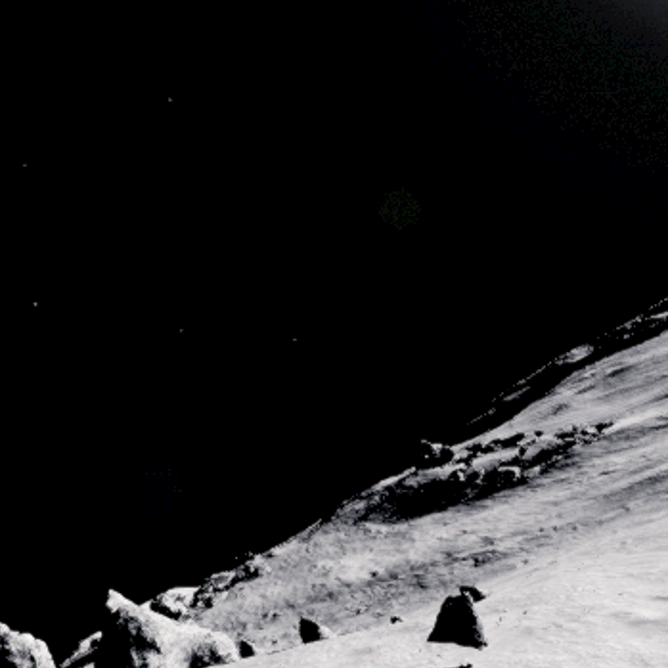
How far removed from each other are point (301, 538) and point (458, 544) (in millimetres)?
20307

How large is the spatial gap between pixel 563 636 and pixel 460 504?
3304 cm

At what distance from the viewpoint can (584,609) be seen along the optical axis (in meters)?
8.13

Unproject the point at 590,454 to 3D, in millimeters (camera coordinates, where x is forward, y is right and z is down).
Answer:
(37901, 15240, 7418)

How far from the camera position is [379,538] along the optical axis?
38.2 m

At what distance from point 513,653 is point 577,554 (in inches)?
369

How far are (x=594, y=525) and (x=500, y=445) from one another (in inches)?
1292

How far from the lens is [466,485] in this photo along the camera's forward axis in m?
41.3

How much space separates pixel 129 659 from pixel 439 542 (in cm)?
2095

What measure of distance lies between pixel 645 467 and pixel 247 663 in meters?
21.8

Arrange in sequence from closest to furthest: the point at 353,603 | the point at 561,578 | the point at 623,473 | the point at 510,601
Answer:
the point at 510,601 → the point at 561,578 → the point at 353,603 → the point at 623,473

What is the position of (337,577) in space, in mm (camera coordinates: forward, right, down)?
(32458, 76, 12987)

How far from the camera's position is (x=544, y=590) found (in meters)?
9.85

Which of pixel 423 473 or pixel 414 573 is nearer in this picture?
pixel 414 573

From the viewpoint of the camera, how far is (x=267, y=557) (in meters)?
41.7

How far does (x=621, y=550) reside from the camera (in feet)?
45.3

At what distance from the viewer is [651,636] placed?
6.74 m

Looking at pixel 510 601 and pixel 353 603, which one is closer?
pixel 510 601

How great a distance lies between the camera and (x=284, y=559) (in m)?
40.1

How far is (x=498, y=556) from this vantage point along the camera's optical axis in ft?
74.4

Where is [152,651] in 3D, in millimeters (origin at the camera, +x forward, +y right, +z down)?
(13826, -4216, 7353)

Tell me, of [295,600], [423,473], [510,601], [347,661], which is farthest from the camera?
[423,473]

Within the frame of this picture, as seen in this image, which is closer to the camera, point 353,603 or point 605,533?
point 605,533
